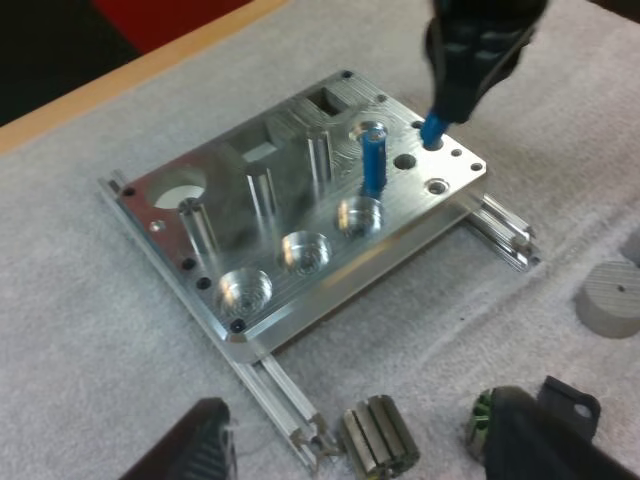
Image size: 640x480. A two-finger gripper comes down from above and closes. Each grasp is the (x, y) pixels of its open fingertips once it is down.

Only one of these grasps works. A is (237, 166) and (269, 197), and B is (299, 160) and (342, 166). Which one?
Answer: B

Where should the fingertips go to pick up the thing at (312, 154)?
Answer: [[297, 166], [345, 160]]

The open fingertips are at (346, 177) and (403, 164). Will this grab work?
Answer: Yes

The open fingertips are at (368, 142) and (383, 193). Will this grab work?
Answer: Yes

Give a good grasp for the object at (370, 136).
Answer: [[348, 168], [399, 166]]

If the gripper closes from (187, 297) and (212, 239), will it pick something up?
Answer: No

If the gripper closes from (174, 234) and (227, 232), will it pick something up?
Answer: Yes

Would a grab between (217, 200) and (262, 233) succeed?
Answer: No

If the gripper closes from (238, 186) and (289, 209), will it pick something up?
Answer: Yes

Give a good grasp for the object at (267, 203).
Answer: [[238, 204], [289, 192]]

